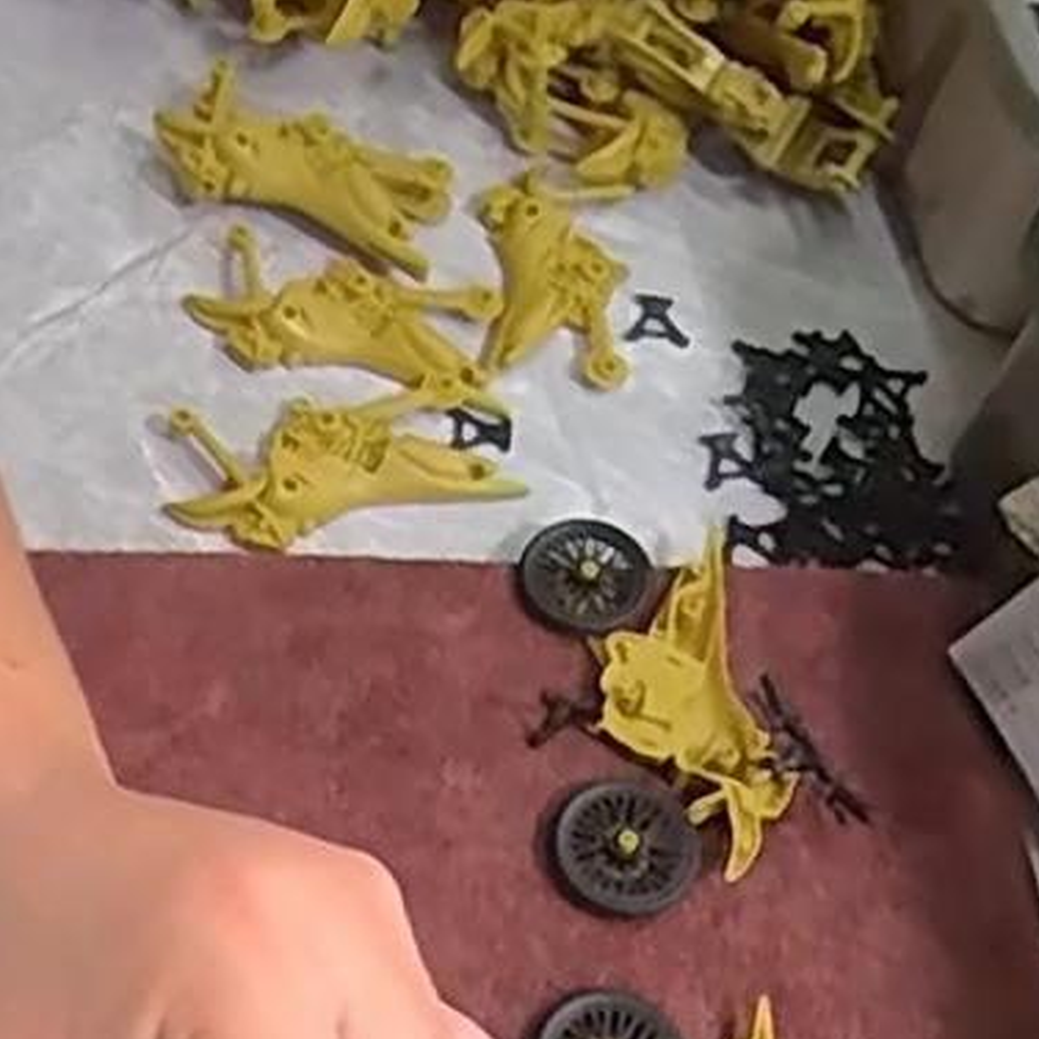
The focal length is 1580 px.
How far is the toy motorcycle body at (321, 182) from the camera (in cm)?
53.9
